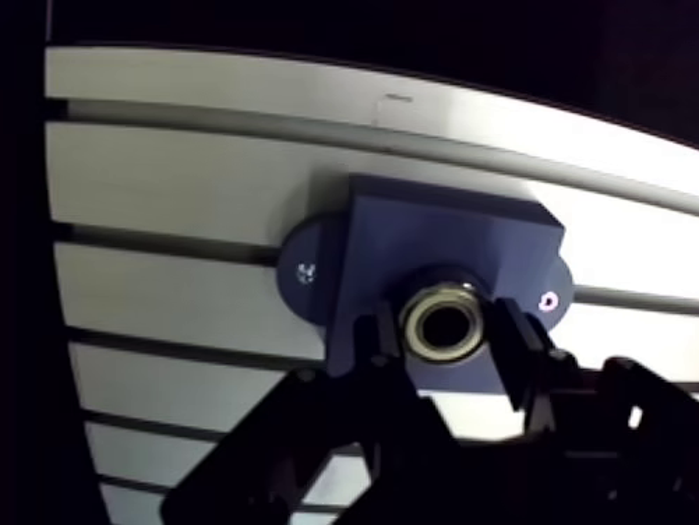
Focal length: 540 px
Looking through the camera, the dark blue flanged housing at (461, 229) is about 17.5 cm away.
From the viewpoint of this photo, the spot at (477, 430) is 25.1 cm away.
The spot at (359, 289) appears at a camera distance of 18.2 cm.
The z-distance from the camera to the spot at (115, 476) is 25.9 cm.
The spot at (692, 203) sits 20.5 cm from the camera.
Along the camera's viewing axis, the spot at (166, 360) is 22.4 cm out.
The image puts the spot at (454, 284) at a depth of 17.3 cm.
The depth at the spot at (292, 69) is 17.2 cm.
